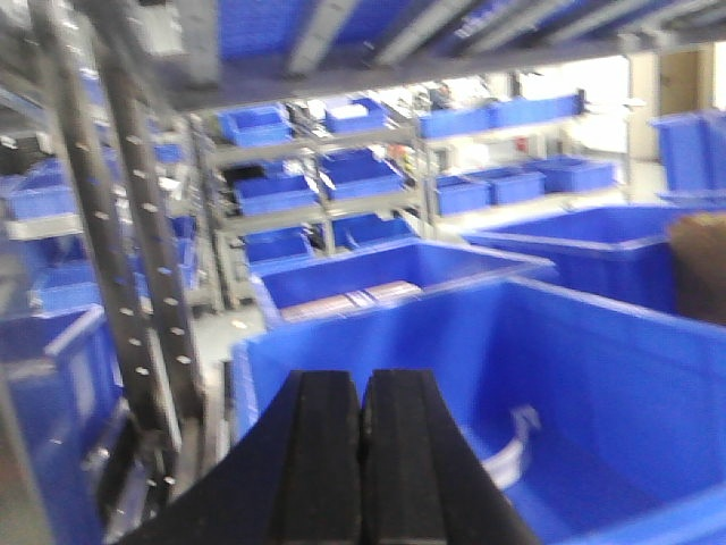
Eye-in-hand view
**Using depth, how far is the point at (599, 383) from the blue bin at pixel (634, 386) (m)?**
0.04

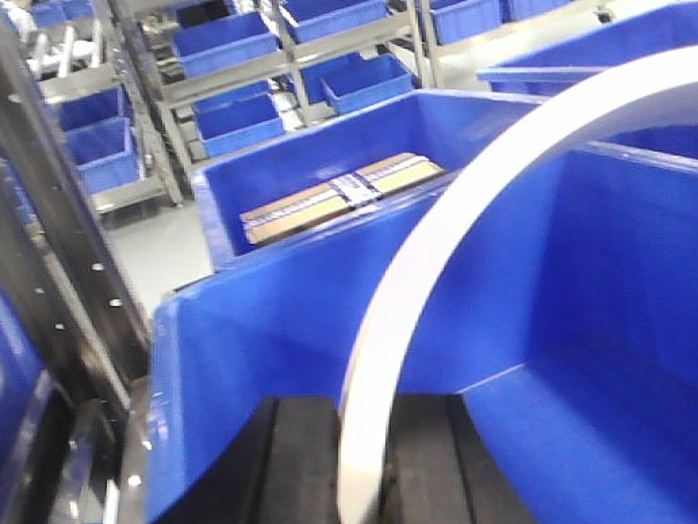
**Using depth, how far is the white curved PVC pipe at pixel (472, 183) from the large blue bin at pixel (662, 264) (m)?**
0.36

